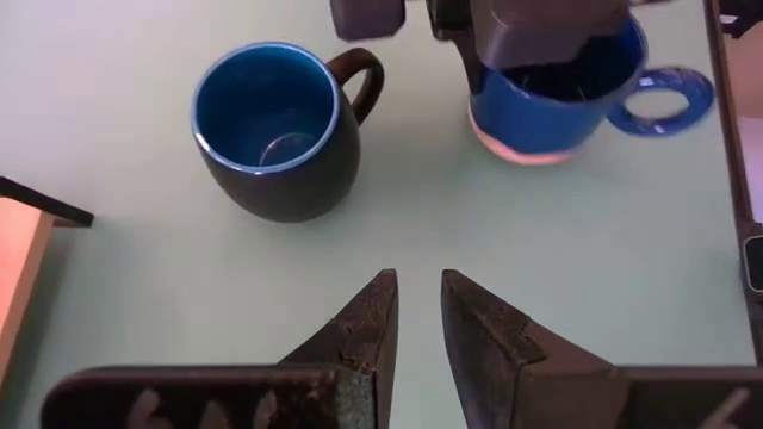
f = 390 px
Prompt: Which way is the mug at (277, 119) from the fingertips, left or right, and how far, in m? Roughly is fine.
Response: left 0.09m

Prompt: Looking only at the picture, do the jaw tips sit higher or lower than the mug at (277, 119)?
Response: lower

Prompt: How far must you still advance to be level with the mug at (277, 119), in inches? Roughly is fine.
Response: 8in

